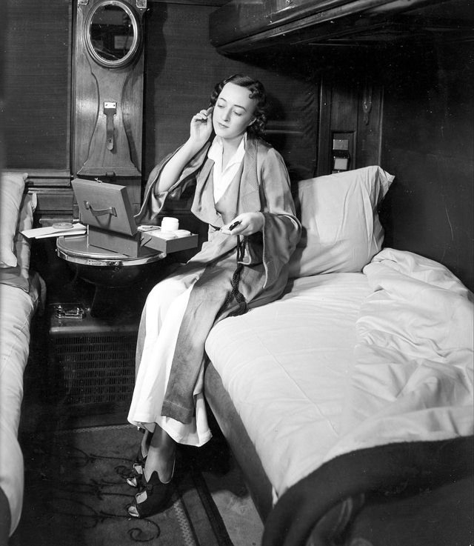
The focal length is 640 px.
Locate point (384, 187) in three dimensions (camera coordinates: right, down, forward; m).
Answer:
(0.57, -0.33, 2.46)

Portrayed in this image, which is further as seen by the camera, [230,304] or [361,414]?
[230,304]

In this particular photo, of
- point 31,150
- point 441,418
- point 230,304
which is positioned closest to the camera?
point 441,418

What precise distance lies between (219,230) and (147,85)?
71 centimetres

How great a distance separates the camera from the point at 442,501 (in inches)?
43.2

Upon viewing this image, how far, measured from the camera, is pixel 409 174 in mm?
2303

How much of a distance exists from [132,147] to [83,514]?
1398mm

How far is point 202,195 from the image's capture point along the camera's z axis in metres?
2.28

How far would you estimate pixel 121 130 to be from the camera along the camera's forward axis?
8.13 ft

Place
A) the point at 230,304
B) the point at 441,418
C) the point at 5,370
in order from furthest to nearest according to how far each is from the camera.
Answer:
the point at 230,304 > the point at 5,370 > the point at 441,418

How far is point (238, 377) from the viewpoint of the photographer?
65.0 inches

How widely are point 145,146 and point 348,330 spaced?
1203 millimetres

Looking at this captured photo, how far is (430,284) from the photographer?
181 cm

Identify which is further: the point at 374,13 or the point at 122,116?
the point at 122,116

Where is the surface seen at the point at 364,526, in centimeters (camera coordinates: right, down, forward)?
(21, 42, 107)

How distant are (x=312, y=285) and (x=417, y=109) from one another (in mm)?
717

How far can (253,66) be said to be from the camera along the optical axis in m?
2.61

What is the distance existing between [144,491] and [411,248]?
1.22 metres

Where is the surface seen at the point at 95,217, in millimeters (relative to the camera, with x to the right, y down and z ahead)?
(-459, -181, 2088)

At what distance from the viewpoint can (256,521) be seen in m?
1.81

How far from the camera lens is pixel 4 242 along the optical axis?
217 cm

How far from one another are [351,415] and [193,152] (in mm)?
1321

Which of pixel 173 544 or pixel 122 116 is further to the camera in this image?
pixel 122 116
